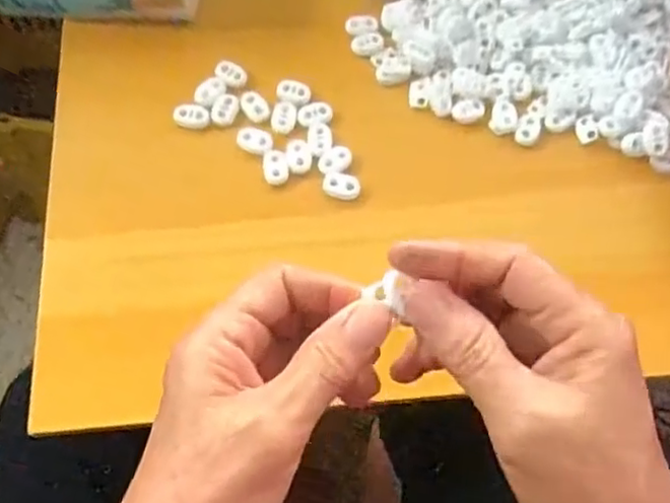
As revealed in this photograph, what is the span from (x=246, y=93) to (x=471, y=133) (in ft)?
0.482

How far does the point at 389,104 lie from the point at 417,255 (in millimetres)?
206

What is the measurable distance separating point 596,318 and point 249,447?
0.128m

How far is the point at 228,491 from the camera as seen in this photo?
0.708 ft

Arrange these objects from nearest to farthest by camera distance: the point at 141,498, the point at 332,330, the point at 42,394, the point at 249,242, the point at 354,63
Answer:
the point at 141,498 → the point at 332,330 → the point at 42,394 → the point at 249,242 → the point at 354,63

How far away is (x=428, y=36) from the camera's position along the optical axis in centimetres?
43.7

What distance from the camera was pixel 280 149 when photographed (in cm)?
41.1

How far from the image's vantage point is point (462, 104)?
1.399 feet

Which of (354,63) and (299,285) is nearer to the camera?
(299,285)

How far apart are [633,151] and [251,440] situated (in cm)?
31.8

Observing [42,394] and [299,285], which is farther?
[42,394]

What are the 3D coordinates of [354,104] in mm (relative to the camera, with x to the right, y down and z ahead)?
(13, -95, 431)

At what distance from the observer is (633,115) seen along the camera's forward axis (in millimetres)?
414

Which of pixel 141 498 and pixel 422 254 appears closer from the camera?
pixel 141 498

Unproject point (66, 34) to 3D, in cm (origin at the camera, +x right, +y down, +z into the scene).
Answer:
(-18.1, -14.6, 44.5)

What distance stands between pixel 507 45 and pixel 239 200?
0.675 feet

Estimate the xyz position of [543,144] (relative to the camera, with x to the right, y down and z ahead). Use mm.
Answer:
(134, -69, 424)

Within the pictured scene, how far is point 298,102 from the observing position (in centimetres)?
42.5

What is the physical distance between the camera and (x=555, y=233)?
16.58 inches

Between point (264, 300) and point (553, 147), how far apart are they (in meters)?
0.254

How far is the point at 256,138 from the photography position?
411 millimetres

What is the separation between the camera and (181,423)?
22.8cm

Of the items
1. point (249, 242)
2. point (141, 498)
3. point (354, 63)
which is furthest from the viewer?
point (354, 63)
